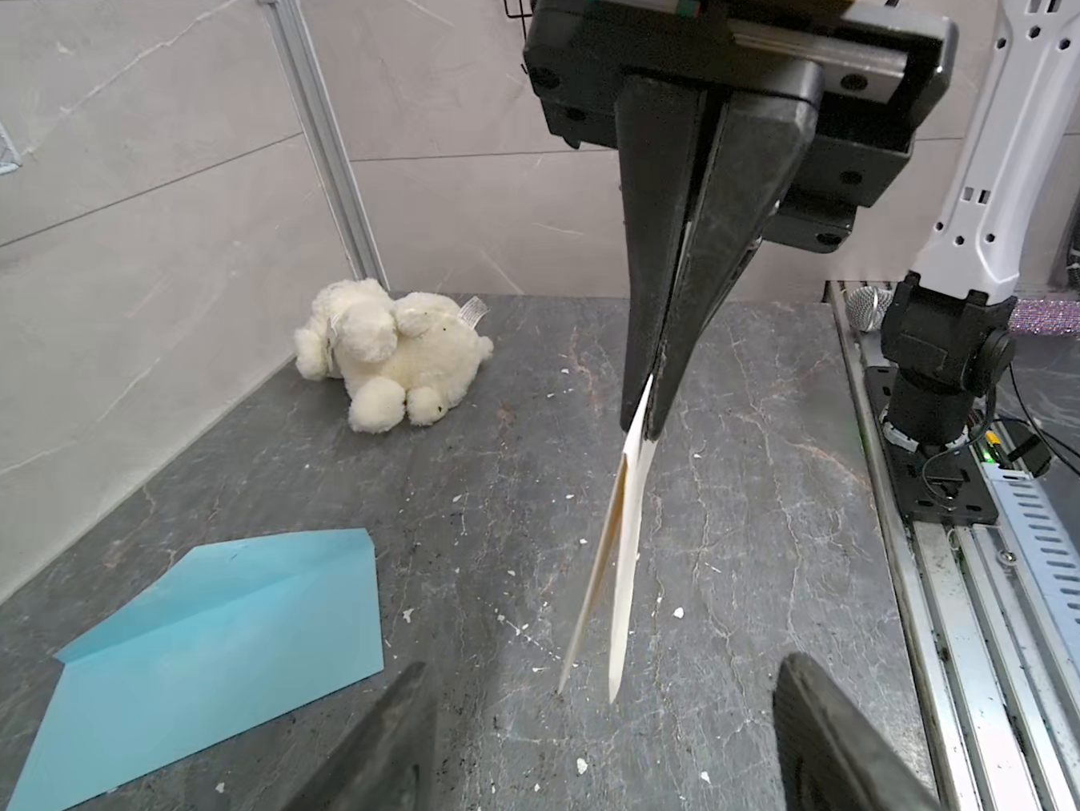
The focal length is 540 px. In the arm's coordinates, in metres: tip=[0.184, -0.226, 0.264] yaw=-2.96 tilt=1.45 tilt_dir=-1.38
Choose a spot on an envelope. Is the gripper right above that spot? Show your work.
Envelope: at (214, 667)
Going straight down, the gripper lands: below the image
Error right in the image ≈ -0.315 m
Error up in the image ≈ 0.171 m
Image right, in the arm's axes = (cos(yaw), sin(yaw)) = (cos(-2.96), sin(-2.96)) = (-0.984, -0.181)
Image up, in the arm's axes = (-sin(yaw), cos(yaw)) = (0.181, -0.984)
Move = error right * image right + error up * image up = -0.315 * (-0.984, -0.181) + 0.171 * (0.181, -0.984) = (0.341, -0.111) m
New position = tip + move = (0.184, -0.226) + (0.341, -0.111) = (0.525, -0.337) m
Length of the move = sqrt(0.341^2 + (-0.111)^2) = 0.359 m
Lined up (within 0.02 m)? 0.359 >= 0.02, so no
